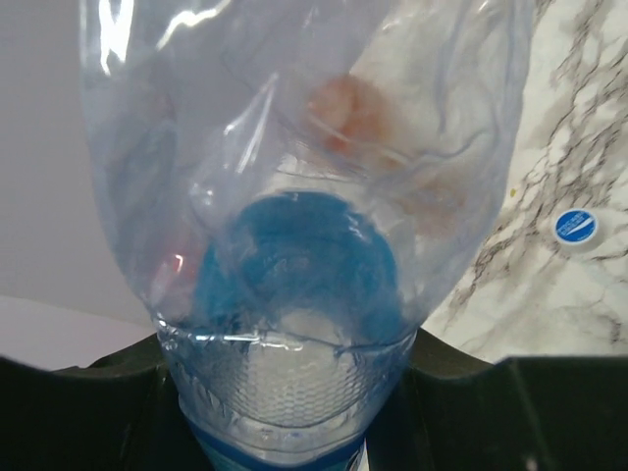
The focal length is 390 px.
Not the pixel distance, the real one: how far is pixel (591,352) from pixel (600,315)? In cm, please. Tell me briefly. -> As the crow flies, pixel (591,352) to pixel (600,315) is 2.6 centimetres.
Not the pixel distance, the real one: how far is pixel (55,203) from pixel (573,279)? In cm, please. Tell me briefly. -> As the crow flies, pixel (55,203) to pixel (573,279) is 63.6 centimetres.
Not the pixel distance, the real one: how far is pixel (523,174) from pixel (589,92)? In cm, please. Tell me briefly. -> As the crow flies, pixel (523,174) to pixel (589,92) is 8.1 centimetres.
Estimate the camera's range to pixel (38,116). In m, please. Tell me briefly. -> The estimated depth of pixel (38,116) from the camera is 0.486 metres.
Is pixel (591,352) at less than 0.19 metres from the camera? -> No
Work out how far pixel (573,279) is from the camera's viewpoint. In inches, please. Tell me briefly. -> The distance from the camera to pixel (573,279) is 10.8 inches.
